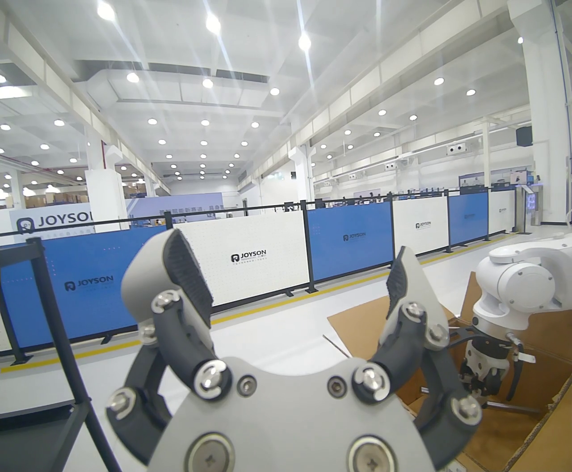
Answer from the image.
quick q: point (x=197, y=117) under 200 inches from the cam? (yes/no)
no
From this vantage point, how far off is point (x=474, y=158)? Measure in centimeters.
601.2
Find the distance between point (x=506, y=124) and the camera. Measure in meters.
5.380
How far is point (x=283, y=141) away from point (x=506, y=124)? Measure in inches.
267.5
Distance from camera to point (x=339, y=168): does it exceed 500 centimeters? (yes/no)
yes
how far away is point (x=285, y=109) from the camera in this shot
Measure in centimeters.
695.2
